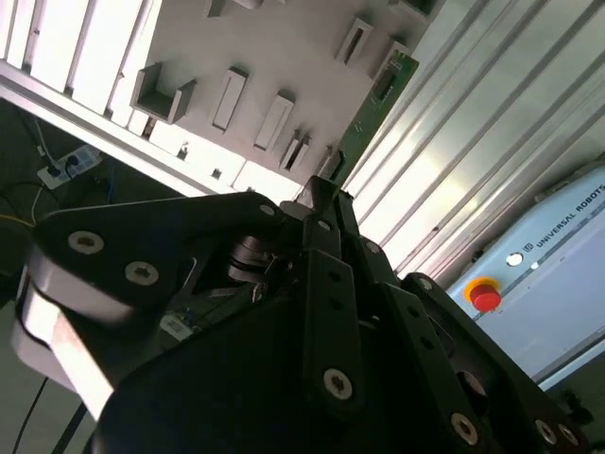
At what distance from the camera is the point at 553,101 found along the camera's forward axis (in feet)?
1.139

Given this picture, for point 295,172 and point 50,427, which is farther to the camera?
point 50,427

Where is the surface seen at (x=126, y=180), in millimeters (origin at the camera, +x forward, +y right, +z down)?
(1289, -605, -155)

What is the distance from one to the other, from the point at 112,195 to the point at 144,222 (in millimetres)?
1390

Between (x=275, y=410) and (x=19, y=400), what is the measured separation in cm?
175.9

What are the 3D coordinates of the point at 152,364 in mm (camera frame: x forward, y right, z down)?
(60, -24, 23)

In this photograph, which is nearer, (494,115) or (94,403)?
(94,403)

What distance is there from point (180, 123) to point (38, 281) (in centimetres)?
32.2

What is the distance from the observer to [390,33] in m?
0.315

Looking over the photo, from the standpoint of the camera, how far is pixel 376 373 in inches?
3.18

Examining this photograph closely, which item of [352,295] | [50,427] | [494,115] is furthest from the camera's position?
[50,427]

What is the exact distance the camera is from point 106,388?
62mm

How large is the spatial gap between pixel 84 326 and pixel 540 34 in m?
0.396

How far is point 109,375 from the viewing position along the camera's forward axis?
63 mm

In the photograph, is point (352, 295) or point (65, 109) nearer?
point (352, 295)

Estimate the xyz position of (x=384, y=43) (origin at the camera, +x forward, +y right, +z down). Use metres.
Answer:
(0.319, 0.071, -0.156)

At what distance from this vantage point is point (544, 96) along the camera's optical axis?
1.132 feet

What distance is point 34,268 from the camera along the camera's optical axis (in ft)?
0.225

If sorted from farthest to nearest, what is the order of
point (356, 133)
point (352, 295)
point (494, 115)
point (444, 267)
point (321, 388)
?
point (444, 267) > point (494, 115) > point (356, 133) > point (352, 295) > point (321, 388)

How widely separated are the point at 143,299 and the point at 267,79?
0.306 metres

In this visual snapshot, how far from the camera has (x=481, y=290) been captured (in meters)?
0.396

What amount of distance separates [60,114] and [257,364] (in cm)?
40.3

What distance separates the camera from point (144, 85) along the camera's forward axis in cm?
31.4
